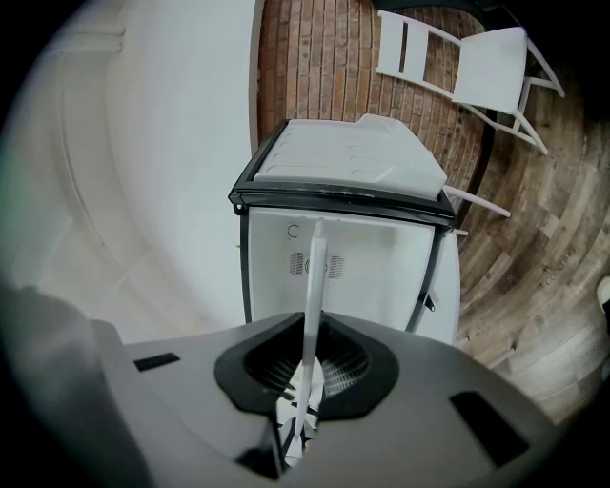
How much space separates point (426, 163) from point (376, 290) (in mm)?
437

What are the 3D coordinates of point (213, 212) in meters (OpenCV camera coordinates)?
(-0.628, -0.201, 0.852)

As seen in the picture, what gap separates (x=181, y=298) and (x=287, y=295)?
2.492m

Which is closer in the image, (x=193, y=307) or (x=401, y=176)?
(x=401, y=176)

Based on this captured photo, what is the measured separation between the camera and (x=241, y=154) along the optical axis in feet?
2.052

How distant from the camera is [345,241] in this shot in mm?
479

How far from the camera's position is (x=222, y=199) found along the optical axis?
79.0 centimetres

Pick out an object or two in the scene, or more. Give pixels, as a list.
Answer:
- shelf (314,275)

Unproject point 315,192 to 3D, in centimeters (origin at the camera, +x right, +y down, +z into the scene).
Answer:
(1.4, -8.1, 22.7)

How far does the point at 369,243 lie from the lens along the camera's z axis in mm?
465

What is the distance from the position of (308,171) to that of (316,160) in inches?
2.08

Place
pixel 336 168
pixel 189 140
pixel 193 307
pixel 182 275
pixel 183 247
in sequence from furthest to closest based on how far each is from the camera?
1. pixel 193 307
2. pixel 182 275
3. pixel 183 247
4. pixel 189 140
5. pixel 336 168

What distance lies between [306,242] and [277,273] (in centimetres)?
14.6

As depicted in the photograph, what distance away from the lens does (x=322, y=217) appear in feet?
0.932

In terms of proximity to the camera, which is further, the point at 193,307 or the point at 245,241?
the point at 193,307

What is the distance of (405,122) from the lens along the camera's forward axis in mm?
508

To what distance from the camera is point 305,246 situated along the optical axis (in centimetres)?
49.5

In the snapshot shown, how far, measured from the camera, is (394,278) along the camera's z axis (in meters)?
0.401
